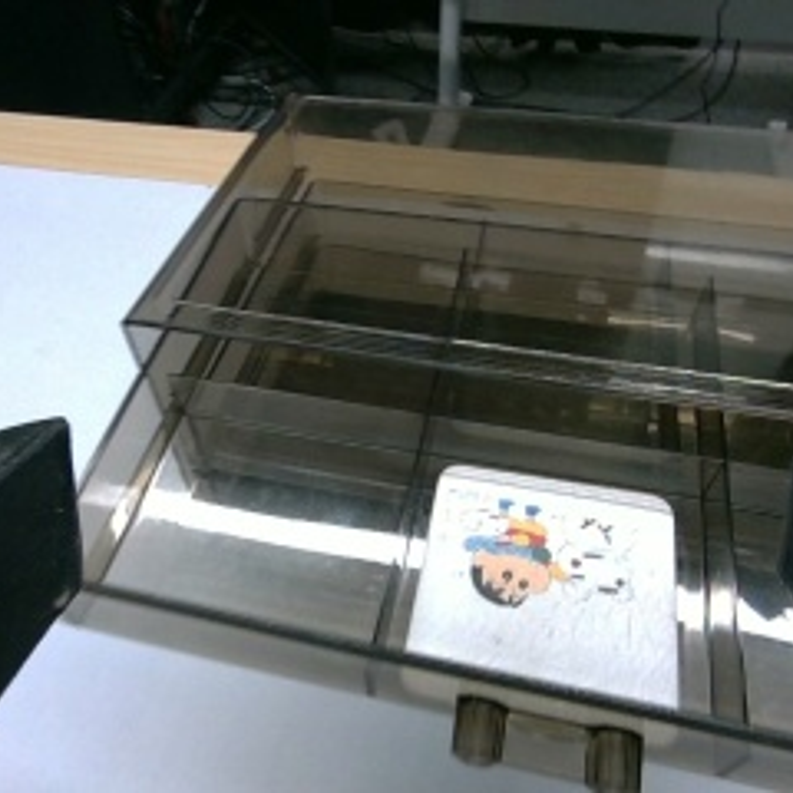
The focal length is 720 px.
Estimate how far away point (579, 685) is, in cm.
14.7
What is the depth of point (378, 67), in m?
1.847
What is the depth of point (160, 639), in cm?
16.1
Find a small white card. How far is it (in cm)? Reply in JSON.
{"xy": [546, 586], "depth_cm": 16.2}
